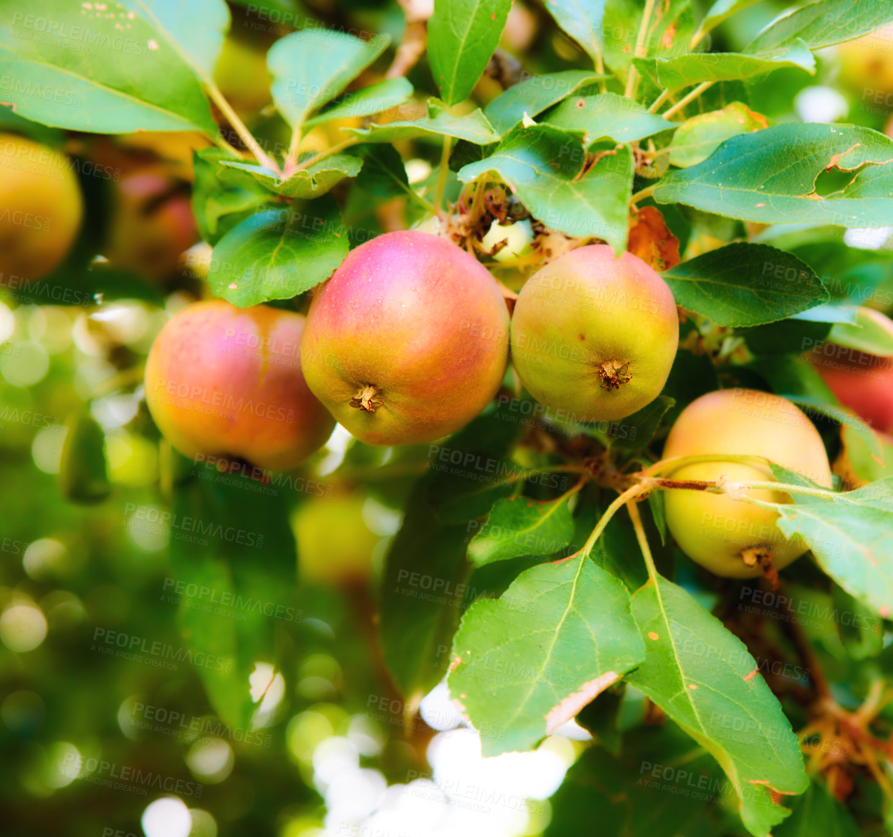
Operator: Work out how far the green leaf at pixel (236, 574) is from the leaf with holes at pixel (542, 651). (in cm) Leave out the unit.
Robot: 15.1
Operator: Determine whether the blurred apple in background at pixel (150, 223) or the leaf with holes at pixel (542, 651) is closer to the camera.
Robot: leaf with holes
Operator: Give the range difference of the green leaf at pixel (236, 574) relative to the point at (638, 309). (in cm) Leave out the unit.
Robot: 10.7
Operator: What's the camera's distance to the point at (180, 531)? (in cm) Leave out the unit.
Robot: 39.8
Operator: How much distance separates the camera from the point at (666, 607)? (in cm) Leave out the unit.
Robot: 30.9
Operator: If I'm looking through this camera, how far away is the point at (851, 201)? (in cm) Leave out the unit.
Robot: 29.2
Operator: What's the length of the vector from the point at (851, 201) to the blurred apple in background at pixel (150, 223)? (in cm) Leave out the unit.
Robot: 27.0
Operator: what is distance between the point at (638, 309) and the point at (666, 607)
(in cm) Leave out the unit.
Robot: 8.1
